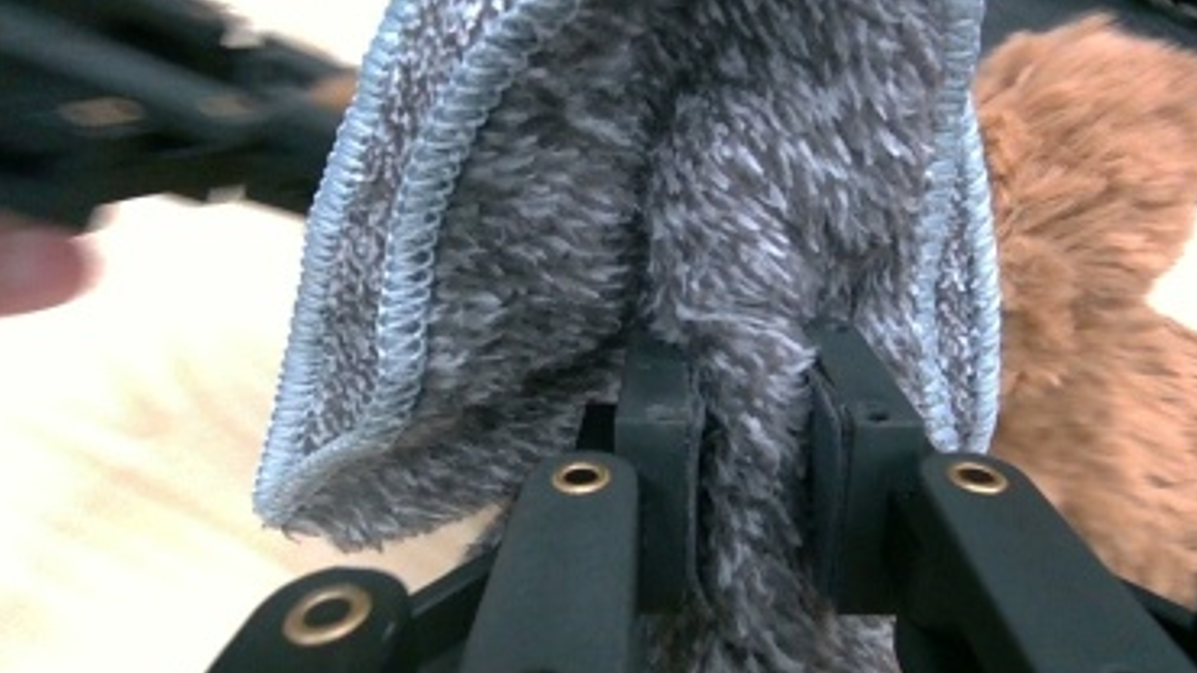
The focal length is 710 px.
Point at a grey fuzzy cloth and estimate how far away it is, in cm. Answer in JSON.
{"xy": [658, 143], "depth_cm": 8.6}
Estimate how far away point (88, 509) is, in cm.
20.3
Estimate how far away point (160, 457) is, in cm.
21.4
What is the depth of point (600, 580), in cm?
5.7
